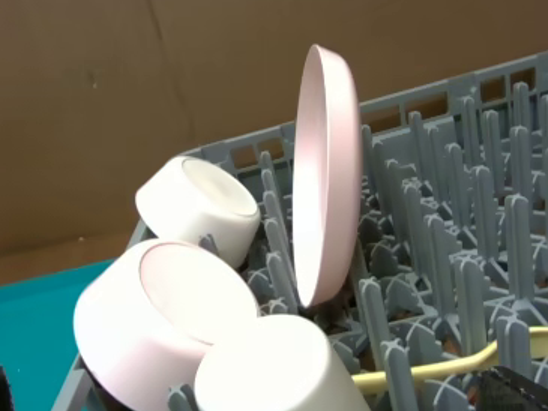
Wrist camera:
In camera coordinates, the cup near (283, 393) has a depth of 0.173 meters.
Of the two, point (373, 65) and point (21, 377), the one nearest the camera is point (21, 377).
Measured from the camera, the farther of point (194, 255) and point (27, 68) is point (27, 68).
